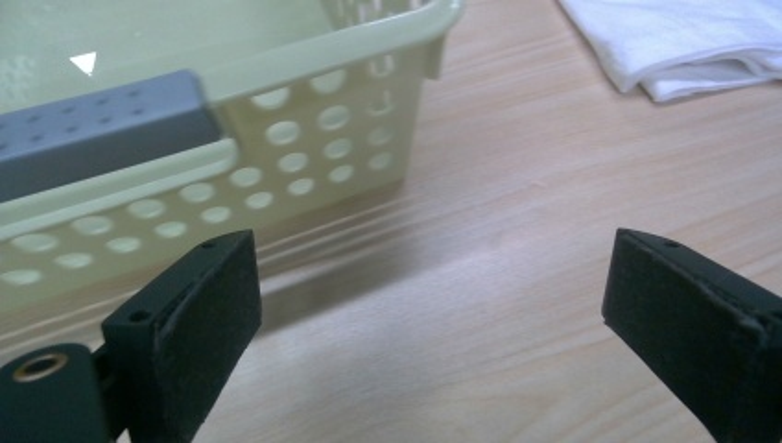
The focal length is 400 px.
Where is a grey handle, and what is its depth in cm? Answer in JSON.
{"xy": [72, 139], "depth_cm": 7.5}
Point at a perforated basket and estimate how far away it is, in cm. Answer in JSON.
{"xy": [161, 155], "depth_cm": 8.5}
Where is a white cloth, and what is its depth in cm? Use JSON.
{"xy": [685, 47], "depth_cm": 18.7}
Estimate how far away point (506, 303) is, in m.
0.15
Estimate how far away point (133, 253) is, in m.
0.14
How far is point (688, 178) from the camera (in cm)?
17.6
